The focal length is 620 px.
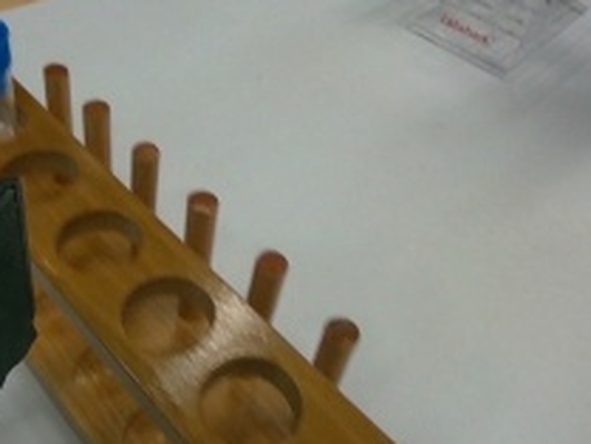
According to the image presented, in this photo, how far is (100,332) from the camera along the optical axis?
14.4 cm

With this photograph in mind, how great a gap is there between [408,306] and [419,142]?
0.12 m

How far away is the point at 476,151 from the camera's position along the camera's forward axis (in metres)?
0.36

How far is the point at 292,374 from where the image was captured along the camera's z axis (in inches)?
5.69

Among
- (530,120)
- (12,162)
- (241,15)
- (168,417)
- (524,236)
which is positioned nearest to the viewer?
(168,417)

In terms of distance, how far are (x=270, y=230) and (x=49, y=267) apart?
14.5cm

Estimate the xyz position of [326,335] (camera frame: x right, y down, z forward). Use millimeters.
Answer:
(8, 30, 169)

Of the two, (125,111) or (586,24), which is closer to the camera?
(125,111)

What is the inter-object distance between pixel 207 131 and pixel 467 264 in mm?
150

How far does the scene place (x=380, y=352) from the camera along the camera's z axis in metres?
0.26

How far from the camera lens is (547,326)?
27.9 cm

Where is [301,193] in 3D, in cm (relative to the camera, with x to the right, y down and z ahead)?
(0.3, -1.4, 31.0)

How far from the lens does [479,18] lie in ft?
1.36

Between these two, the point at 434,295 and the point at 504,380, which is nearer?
the point at 504,380

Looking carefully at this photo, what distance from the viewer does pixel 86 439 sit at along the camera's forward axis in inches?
7.83

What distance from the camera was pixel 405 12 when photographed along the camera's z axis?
0.46 meters

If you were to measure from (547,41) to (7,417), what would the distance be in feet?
1.43

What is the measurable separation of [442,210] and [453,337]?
76 mm

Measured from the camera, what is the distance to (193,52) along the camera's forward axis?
1.241ft

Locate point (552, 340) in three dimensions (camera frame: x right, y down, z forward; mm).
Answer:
(111, 51, 274)

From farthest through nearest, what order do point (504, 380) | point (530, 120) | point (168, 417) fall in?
point (530, 120), point (504, 380), point (168, 417)

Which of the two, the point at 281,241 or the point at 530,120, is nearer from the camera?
the point at 281,241

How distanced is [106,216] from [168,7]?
0.28 m
